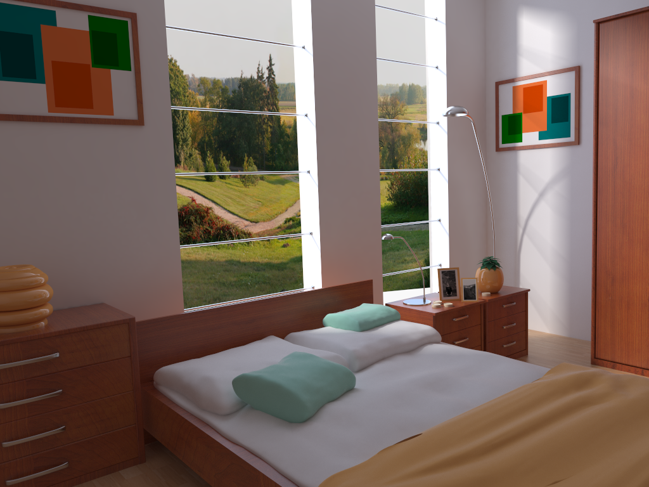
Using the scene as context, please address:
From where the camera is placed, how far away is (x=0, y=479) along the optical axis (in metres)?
2.02

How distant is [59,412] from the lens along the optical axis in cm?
214

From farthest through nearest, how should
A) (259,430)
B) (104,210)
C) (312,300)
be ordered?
1. (312,300)
2. (104,210)
3. (259,430)

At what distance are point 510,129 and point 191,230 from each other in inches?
112

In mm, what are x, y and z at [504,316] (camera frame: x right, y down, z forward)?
(1091, 444, 3411)

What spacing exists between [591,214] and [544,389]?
81.6 inches

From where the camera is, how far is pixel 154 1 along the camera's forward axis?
106 inches

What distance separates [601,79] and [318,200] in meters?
1.74

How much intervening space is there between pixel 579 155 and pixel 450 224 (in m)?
0.98

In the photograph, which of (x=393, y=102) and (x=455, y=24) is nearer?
(x=455, y=24)

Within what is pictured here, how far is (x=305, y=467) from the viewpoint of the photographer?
64.7 inches

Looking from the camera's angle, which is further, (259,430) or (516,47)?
(516,47)

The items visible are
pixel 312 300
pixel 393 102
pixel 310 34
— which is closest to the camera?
pixel 312 300

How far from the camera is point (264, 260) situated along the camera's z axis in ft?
18.0

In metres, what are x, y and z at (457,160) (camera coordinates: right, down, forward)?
(0.98, -0.61, 4.14)

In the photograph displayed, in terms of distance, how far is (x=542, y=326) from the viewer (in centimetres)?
411

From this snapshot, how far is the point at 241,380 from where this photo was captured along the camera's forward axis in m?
2.05

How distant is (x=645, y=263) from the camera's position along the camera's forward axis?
308cm

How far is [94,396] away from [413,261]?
434cm

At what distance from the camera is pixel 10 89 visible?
2324mm

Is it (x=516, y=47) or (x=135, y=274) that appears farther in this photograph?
(x=516, y=47)

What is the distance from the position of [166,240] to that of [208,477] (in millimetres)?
1223

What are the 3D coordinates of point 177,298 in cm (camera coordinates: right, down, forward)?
(-74, 28, 284)
